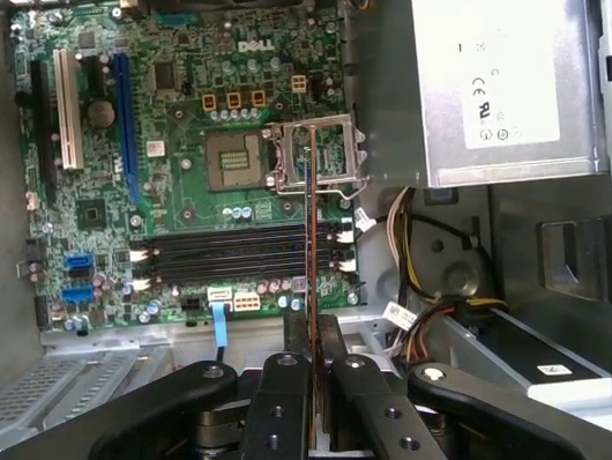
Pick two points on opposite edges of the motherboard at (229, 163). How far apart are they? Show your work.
Real size: about 24.9 cm
Edges: (24, 169), (360, 160)
Size in pixels = sqrt((360 - 24)^2 + (169 - 160)^2) = 336 px
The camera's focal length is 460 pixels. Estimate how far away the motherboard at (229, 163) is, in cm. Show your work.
Depth = focal length * real size / size in pixels = 460 * 24.9 / 336 = 34.1 cm
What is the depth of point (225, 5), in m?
0.287
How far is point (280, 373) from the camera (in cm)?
10.4
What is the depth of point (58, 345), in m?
0.352
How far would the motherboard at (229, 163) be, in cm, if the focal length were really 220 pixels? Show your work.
Depth = focal length * real size / size in pixels = 220 * 24.9 / 336 = 16.3 cm
